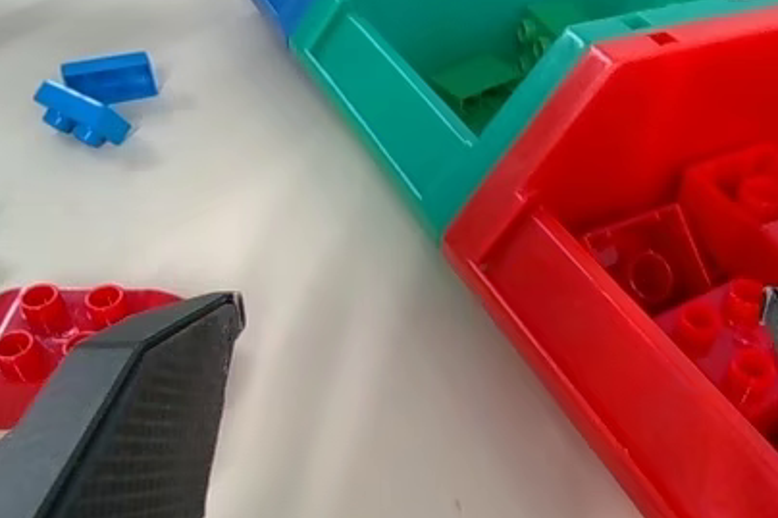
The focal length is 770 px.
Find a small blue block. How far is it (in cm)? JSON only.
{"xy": [77, 114], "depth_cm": 26.5}
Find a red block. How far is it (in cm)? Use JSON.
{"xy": [25, 330], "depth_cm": 19.1}
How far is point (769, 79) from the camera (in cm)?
20.9
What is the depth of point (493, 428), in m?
0.190
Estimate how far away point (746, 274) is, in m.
0.194
